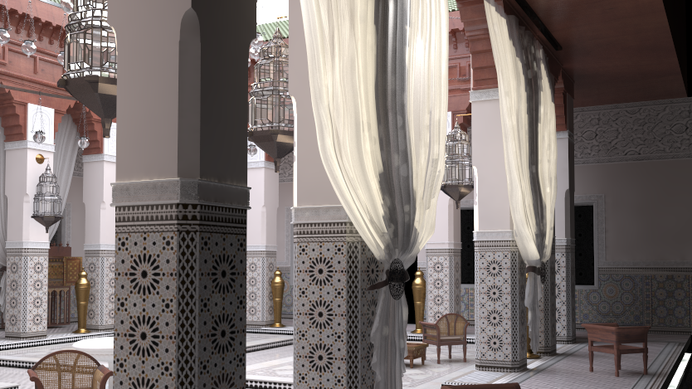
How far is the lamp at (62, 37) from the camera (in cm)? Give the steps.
Edge pixels: (64, 13), (60, 65)
True size ≈ 31.3 cm
Size in the image = √((64 - 60)² + (65 - 13)²) = 52 px
Focal length ≈ 740 px
Distance from the camera = focal length · true size / size in the image = 740 · 31.3 / 52 = 445.4 cm
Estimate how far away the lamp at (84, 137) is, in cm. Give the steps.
Edge pixels: (83, 105), (83, 150)
True size ≈ 32.7 cm
Size in the image = 150 - 105 = 45 px
Distance from the camera = focal length · true size / size in the image = 740 · 32.7 / 45 = 537.7 cm
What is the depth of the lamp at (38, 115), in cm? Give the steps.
Edge pixels: (39, 94), (43, 143)
True size ≈ 33.9 cm
Size in the image = √((43 - 39)² + (143 - 94)²) = 49 px
Distance from the camera = focal length · true size / size in the image = 740 · 33.9 / 49 = 512.0 cm
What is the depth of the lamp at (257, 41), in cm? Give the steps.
Edge pixels: (258, 29), (249, 59)
True size ≈ 18.4 cm
Size in the image = √((258 - 249)² + (59 - 29)²) = 31 px
Distance from the camera = focal length · true size / size in the image = 740 · 18.4 / 31 = 439.2 cm
